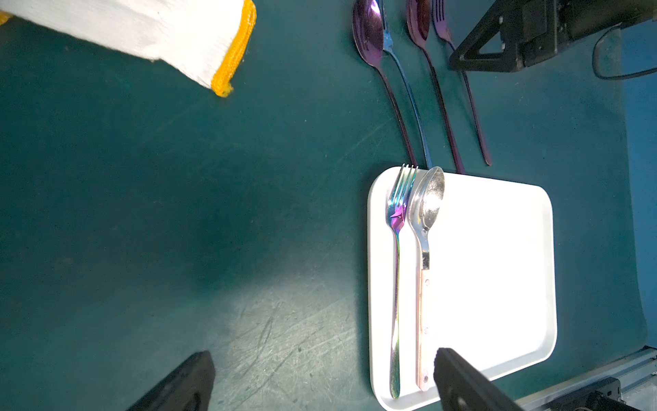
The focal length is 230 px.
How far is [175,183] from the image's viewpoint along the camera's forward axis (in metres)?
0.165

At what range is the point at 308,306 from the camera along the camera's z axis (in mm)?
198

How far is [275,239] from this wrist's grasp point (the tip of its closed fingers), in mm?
108

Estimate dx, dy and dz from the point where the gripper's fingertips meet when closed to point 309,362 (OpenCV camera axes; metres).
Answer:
(-0.014, 0.067, 0.101)

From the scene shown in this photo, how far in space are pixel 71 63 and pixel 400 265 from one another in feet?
0.943

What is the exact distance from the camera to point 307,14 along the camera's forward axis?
0.692ft

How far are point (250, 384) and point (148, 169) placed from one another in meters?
0.166

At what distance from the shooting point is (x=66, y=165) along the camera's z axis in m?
0.144

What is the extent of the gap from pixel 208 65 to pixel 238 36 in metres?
0.031

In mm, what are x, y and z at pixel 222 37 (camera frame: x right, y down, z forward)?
(-77, -122, 170)

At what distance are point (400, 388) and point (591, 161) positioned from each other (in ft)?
1.636

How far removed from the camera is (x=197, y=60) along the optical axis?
6.55 inches

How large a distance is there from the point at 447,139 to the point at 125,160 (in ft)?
1.006

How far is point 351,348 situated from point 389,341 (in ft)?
0.133

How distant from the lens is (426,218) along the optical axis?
0.232 meters

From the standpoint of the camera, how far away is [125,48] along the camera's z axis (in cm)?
15.1

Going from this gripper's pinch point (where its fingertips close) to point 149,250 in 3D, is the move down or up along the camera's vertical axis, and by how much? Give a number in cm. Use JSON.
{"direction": "up", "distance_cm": 2.7}

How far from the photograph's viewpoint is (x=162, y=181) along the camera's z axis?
16.2 centimetres

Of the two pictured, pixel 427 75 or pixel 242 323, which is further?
pixel 427 75

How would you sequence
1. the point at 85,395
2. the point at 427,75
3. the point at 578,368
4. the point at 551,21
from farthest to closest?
the point at 578,368
the point at 427,75
the point at 551,21
the point at 85,395

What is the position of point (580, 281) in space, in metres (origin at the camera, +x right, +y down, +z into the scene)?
(0.413, 0.101, 0.370)

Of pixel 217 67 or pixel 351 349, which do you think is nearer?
pixel 217 67

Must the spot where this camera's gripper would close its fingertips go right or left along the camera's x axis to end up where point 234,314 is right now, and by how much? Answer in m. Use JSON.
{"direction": "left", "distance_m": 0.070}

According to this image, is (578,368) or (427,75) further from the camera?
(578,368)

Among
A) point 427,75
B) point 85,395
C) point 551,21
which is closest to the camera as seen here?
point 85,395

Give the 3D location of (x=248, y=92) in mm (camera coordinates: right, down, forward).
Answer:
(-63, -93, 188)

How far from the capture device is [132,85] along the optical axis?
0.158m
